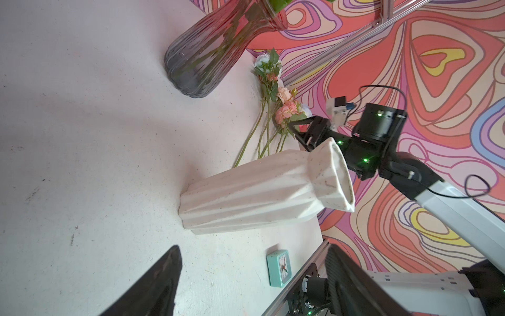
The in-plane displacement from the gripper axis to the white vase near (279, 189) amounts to 28 millimeters to the right and 22 millimeters down.
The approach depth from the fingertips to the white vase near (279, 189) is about 85 millimeters.
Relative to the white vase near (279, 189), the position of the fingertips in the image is lower.
